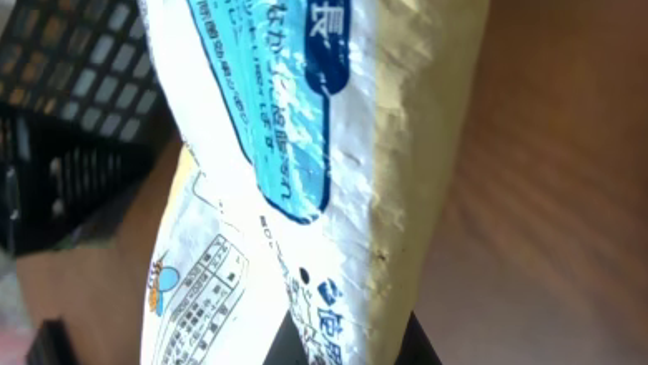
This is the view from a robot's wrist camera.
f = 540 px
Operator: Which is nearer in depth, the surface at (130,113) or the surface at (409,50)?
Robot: the surface at (409,50)
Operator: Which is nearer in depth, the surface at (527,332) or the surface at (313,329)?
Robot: the surface at (313,329)
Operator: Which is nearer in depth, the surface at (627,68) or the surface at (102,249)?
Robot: the surface at (627,68)
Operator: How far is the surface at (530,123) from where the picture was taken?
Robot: 32 cm
